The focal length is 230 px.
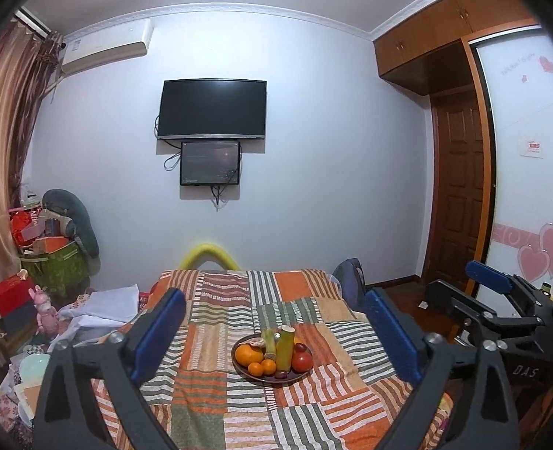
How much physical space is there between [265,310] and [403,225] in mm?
1819

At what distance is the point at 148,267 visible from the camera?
1.462 metres

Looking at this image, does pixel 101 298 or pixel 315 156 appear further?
pixel 315 156

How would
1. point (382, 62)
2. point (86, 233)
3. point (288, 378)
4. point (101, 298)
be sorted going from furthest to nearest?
point (382, 62) > point (86, 233) > point (101, 298) > point (288, 378)

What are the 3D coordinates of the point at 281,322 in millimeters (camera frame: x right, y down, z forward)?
(15, 297, 650)

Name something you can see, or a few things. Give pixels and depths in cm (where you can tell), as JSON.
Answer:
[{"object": "dark round plate", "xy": [294, 377], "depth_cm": 40.4}, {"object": "upright yellow-green stalk", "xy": [285, 348], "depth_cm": 43.8}, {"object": "red tomato", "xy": [302, 361], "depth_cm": 42.9}, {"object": "green bin", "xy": [55, 268]}, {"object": "dark backpack", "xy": [349, 279], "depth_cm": 161.3}, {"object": "wooden door", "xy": [460, 194], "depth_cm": 157.2}]

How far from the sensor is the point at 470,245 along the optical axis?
146.7 centimetres

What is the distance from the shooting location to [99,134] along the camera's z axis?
119.3cm

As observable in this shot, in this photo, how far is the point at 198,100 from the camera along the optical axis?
128.6 centimetres

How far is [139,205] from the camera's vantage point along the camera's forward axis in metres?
1.376

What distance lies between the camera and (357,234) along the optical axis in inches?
72.52

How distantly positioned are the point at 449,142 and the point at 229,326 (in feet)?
7.676

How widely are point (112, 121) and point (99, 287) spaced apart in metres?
1.290

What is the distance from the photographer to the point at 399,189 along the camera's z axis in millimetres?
1880

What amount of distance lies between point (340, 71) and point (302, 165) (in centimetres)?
93.7

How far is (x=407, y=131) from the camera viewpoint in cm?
180.7

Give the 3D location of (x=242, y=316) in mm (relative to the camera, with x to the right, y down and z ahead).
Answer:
(-107, 286, 663)

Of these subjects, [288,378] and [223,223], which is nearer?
[288,378]
